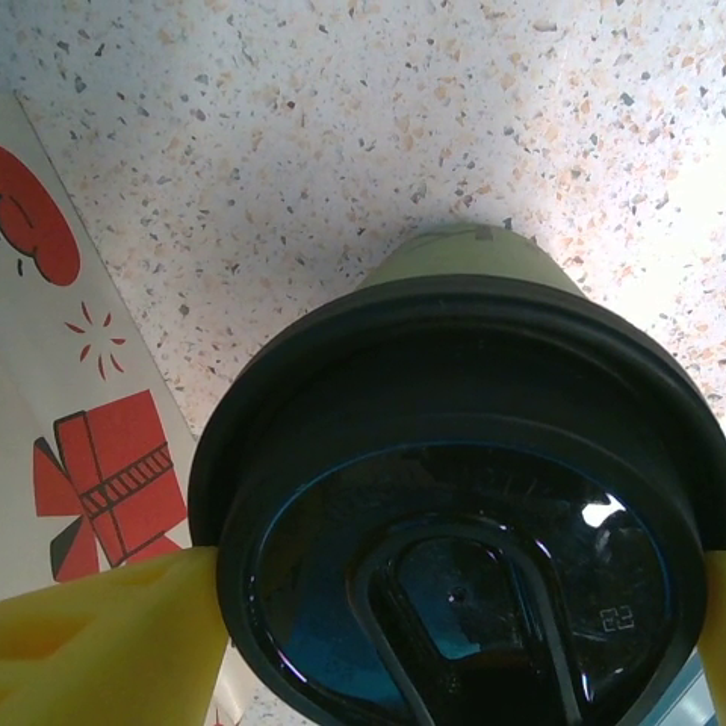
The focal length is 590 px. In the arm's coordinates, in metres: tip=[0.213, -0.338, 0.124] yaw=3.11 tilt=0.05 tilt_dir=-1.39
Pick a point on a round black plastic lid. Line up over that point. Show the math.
Round black plastic lid: pixel (469, 454)
Where the gripper would land: (460, 578)
Gap right in the picture ≈ 0.002 m
Gap up in the picture ≈ 0.028 m
Picture right, in the arm's axes = (cos(yaw), sin(yaw)) = (cos(3.11), sin(3.11)) = (-1.000, 0.032)
Picture up, in the arm's axes = (-sin(yaw), cos(yaw)) = (-0.032, -1.000)
Move = gap right * picture right + gap up * picture up = 0.002 * (-1.000, 0.032) + 0.028 * (-0.032, -1.000) = (-0.003, -0.028) m
Goal = tip + move = (0.213, -0.338) + (-0.003, -0.028) = (0.210, -0.366) m
Distance to move = sqrt((-0.003)^2 + (-0.028)^2) = 0.028 m
Already lined up (within 0.02 m)? 0.028 >= 0.02, so no
